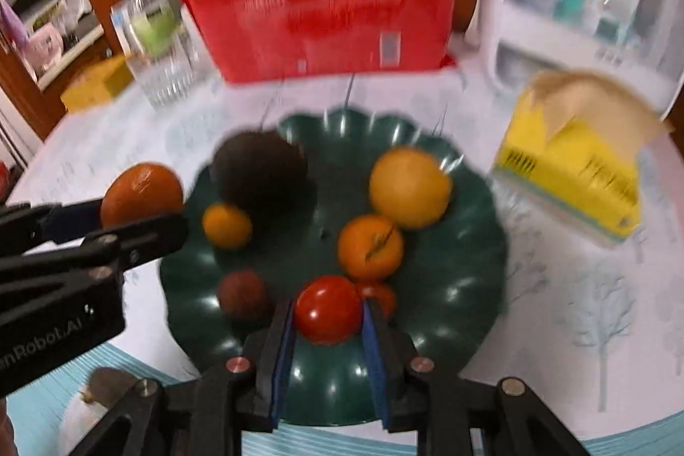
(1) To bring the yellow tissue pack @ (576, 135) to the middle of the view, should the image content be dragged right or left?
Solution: left
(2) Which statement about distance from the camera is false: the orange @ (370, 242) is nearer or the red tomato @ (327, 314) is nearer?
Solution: the orange is nearer
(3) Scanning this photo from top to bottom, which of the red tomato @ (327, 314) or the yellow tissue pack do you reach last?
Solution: the red tomato
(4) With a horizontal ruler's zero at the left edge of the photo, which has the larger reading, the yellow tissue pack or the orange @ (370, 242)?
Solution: the yellow tissue pack
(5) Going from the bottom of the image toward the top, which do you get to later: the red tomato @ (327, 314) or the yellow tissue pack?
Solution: the yellow tissue pack
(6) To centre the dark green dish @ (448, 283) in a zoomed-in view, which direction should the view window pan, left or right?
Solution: right
